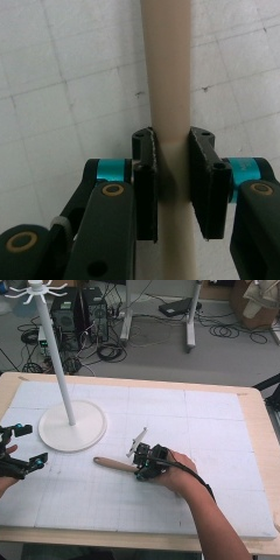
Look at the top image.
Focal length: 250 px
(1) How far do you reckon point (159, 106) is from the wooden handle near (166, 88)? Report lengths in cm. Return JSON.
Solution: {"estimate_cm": 0.7}
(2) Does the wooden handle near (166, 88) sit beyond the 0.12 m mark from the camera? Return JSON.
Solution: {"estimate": false}
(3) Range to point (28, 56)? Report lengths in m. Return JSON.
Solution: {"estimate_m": 0.113}
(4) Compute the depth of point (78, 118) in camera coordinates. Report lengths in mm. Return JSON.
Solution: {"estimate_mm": 112}
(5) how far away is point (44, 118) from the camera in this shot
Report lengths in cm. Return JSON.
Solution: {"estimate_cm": 11.1}
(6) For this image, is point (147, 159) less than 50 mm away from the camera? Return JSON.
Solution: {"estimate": false}
